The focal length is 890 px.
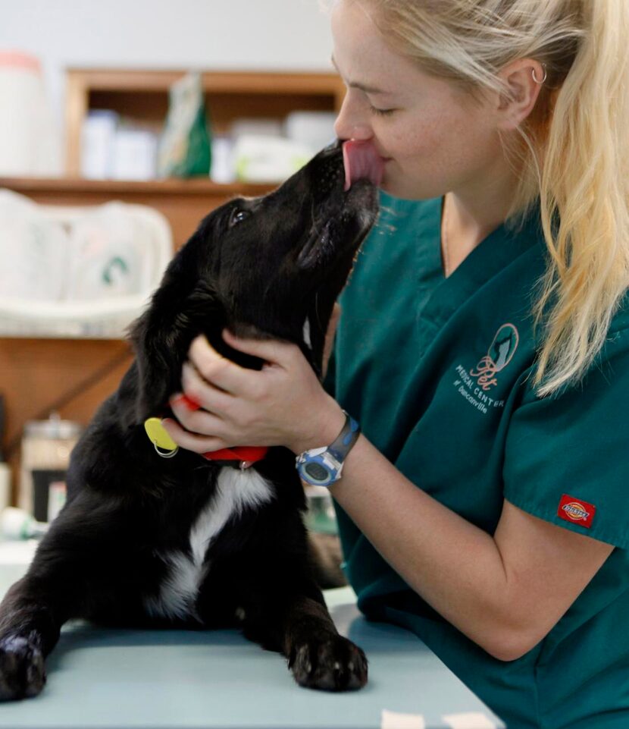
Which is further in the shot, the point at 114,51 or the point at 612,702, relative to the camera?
the point at 114,51

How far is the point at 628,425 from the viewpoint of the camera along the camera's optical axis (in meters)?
0.95

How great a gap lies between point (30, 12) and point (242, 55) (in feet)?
2.83

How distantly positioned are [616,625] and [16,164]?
2417 mm

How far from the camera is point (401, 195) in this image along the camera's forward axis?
46.1 inches

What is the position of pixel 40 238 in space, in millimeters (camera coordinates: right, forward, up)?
(-815, 2645, 374)

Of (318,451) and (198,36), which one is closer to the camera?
(318,451)

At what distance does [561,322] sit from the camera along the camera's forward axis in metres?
0.99

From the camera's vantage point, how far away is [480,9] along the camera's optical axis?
100 centimetres

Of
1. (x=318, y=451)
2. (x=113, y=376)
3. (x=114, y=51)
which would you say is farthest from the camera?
(x=114, y=51)

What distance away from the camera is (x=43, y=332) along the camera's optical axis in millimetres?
2529

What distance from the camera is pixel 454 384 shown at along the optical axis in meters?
1.12

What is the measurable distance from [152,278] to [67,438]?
0.52 m

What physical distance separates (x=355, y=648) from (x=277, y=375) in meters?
0.29

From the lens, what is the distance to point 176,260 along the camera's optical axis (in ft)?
3.81

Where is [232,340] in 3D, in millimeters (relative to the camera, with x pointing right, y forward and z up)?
(-99, 1071, 29)

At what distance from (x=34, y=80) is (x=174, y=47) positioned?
79cm

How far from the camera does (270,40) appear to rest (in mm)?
3477

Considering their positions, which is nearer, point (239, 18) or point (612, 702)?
point (612, 702)

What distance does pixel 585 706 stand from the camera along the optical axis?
101 centimetres

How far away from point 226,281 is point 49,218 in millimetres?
1755

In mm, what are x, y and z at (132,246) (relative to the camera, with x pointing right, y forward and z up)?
(-533, 2600, 343)

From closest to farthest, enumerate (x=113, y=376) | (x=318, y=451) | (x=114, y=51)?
1. (x=318, y=451)
2. (x=113, y=376)
3. (x=114, y=51)
